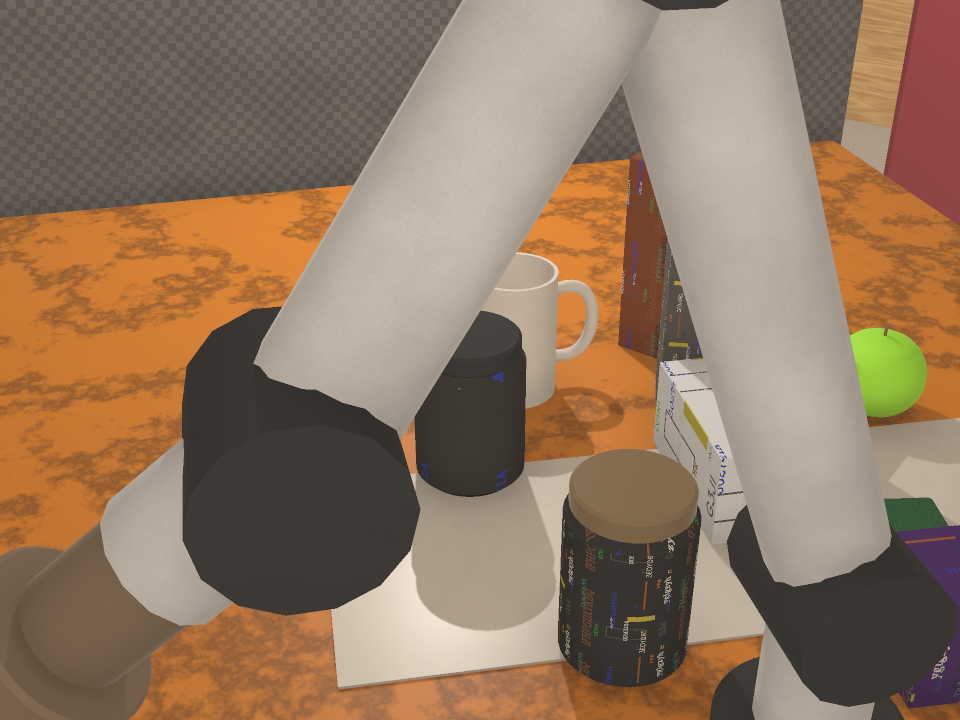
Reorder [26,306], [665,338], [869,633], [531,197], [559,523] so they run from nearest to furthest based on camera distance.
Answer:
[531,197] → [869,633] → [559,523] → [665,338] → [26,306]

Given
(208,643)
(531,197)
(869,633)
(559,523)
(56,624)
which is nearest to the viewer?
(531,197)

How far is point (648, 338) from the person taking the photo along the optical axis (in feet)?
3.32

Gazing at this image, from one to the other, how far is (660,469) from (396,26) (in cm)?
78.3

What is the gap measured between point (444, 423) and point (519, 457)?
7.0 centimetres

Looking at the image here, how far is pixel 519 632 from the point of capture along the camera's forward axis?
2.373 ft

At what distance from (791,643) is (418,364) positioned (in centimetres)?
25.3

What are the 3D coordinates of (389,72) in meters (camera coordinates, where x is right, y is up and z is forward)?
(-0.101, 0.322, 1.311)

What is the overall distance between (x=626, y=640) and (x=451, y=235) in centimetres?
35.4

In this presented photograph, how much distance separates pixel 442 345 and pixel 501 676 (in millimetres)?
354

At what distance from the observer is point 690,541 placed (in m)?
0.64

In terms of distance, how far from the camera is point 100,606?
16.81 inches

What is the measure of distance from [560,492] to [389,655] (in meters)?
0.20

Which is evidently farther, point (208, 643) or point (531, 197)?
point (208, 643)

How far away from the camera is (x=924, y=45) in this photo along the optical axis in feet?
4.71

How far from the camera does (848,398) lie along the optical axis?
1.591 ft

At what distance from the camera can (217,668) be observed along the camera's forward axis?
0.70 meters

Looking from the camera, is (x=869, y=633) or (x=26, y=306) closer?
(x=869, y=633)

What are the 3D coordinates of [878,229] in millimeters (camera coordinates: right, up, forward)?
(426, 139, 1250)

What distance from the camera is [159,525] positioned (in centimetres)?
41.1

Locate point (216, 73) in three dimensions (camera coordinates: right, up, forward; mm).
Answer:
(-285, 310, 1266)

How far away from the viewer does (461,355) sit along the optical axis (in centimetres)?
78.8

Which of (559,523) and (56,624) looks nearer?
(56,624)
